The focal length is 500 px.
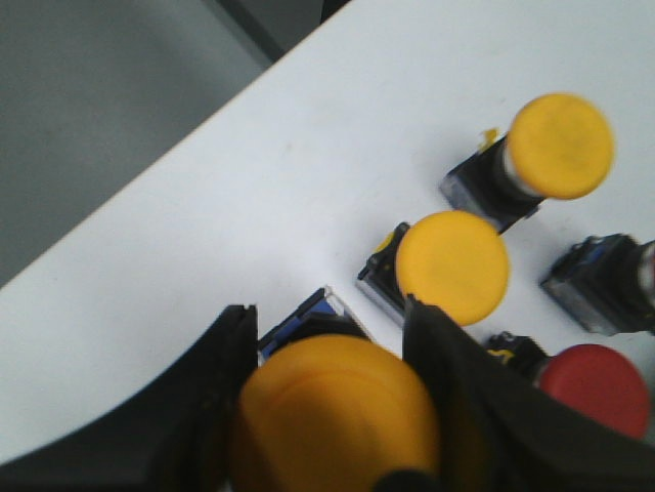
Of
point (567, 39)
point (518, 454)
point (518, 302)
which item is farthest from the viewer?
point (567, 39)

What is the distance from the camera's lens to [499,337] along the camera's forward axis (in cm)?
22.7

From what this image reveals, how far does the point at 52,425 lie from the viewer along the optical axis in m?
0.21

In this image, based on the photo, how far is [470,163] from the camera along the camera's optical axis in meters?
0.21

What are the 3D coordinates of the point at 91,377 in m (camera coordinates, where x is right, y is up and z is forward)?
(-0.101, -0.066, 0.216)

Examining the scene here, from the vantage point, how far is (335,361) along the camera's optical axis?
3.77 inches

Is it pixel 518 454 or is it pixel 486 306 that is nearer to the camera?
pixel 518 454

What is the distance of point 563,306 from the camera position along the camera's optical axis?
241 millimetres

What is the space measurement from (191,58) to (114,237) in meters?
0.90

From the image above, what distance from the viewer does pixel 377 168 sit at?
0.25 meters

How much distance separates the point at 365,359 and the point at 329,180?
153 mm

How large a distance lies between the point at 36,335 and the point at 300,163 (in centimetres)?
13.8

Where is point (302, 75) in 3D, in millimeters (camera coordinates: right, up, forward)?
(-13, 73, 249)

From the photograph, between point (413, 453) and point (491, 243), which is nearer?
point (413, 453)

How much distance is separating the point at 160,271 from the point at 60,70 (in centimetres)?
96.1

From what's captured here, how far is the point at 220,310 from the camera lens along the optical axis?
227mm

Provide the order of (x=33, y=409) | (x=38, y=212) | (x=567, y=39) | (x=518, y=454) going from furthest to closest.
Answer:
1. (x=38, y=212)
2. (x=567, y=39)
3. (x=33, y=409)
4. (x=518, y=454)

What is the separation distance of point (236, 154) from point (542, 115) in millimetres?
134

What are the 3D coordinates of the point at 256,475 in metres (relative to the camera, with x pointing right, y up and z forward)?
(-0.013, -0.045, 0.091)

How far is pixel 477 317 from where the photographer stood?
0.16 meters

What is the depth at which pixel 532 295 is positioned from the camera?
0.797 feet

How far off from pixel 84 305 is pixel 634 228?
26.4 centimetres

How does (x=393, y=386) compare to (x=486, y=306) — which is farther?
(x=486, y=306)
